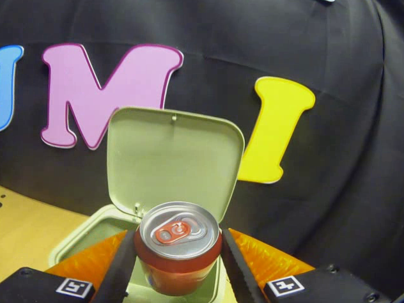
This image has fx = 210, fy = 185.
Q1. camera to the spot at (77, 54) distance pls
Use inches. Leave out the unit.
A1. 13.9

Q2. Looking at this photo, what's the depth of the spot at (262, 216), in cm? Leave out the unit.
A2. 59.1

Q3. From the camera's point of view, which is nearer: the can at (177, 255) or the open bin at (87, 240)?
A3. can

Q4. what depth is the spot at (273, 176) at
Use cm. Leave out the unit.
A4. 52.2

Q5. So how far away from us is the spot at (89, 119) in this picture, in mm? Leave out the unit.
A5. 423

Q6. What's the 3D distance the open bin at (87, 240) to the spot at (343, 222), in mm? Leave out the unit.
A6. 695

